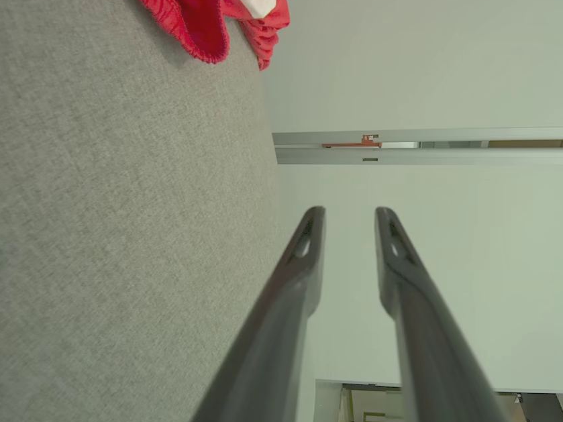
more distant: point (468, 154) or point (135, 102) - Point (468, 154)
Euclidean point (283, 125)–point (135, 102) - 574 mm
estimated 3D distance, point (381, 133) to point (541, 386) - 1095 mm
